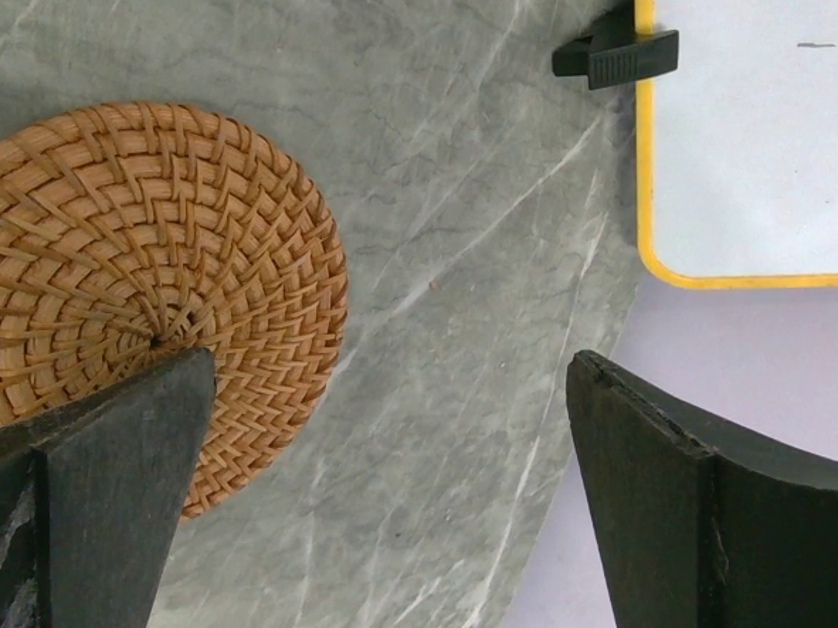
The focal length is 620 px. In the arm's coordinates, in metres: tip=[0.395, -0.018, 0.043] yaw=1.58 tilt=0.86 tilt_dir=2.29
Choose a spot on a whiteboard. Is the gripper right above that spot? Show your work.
Whiteboard: pixel (818, 125)
Where the gripper would land: (323, 326)
Error right in the picture ≈ 0.175 m
Error up in the picture ≈ 0.046 m
Picture right, in the arm's axes = (cos(yaw), sin(yaw)) = (cos(1.58), sin(1.58)) = (-0.009, 1.000)
Picture up, in the arm's axes = (-sin(yaw), cos(yaw)) = (-1.000, -0.009)
Move = error right × picture right + error up × picture up = 0.175 × (-0.009, 1.000) + 0.046 × (-1.000, -0.009) = (-0.048, 0.175) m
Goal = tip + move = (0.395, -0.018) + (-0.048, 0.175) = (0.347, 0.157) m
Length of the move = √((-0.048)² + 0.175²) = 0.181 m
Lined up (within 0.02 m)? 0.181 ≥ 0.02, so no
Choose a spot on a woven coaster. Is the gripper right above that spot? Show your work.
Woven coaster: pixel (122, 241)
Where the gripper would land: (323, 326)
Error right in the picture ≈ -0.049 m
Error up in the picture ≈ 0.034 m
Picture right, in the arm's axes = (cos(yaw), sin(yaw)) = (cos(1.58), sin(1.58)) = (-0.009, 1.000)
Picture up, in the arm's axes = (-sin(yaw), cos(yaw)) = (-1.000, -0.009)
Move = error right × picture right + error up × picture up = -0.049 × (-0.009, 1.000) + 0.034 × (-1.000, -0.009) = (-0.034, -0.049) m
Goal = tip + move = (0.395, -0.018) + (-0.034, -0.049) = (0.361, -0.067) m
Length of the move = √((-0.034)² + (-0.049)²) = 0.060 m
Lined up (within 0.02 m)? 0.060 ≥ 0.02, so no
